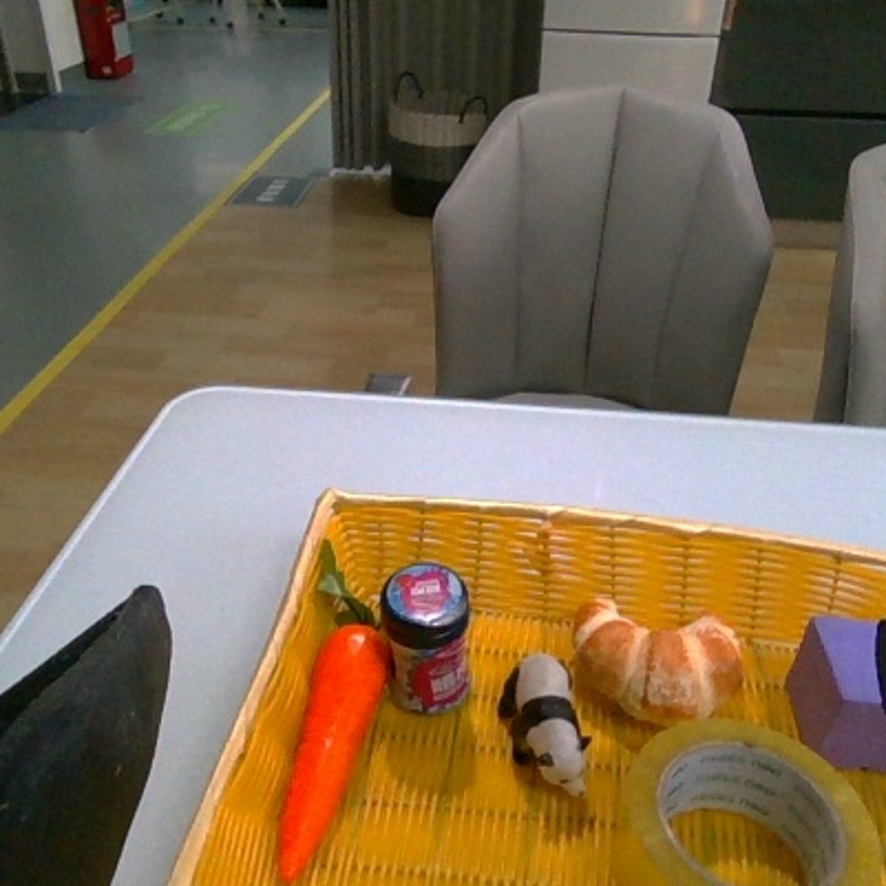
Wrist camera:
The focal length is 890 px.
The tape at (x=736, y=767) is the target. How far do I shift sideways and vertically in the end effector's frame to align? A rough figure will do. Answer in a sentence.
Move the gripper 140 mm to the right and 286 mm down.
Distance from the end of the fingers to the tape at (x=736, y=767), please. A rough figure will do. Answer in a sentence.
Measured at the fingertips, my distance to the tape at (x=736, y=767) is 384 mm.
